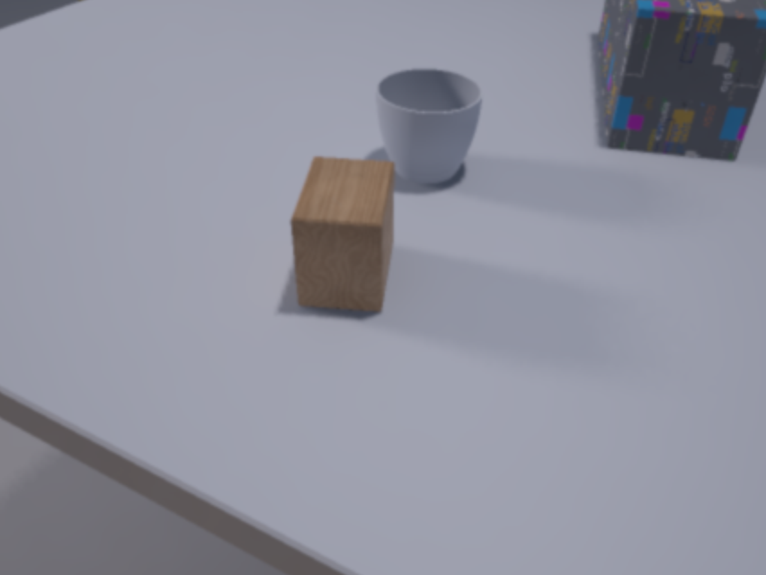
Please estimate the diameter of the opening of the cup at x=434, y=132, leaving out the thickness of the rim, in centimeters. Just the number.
6.9

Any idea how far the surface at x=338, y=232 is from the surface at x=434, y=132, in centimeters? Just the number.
13.8

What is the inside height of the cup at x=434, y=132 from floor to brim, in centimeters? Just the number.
5.6

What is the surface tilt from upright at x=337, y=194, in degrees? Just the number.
90

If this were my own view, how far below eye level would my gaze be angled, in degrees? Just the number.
38

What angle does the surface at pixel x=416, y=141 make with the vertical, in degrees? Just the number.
9

